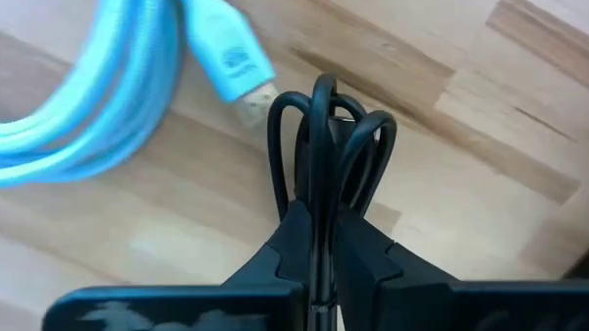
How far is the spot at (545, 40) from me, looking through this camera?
Roughly 11 centimetres.
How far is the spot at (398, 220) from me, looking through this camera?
Roughly 14 centimetres.
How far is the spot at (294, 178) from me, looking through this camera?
Roughly 12 centimetres.
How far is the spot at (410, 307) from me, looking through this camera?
Roughly 5 centimetres.
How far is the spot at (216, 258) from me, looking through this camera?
Roughly 15 centimetres.
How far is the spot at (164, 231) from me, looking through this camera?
Roughly 15 centimetres.
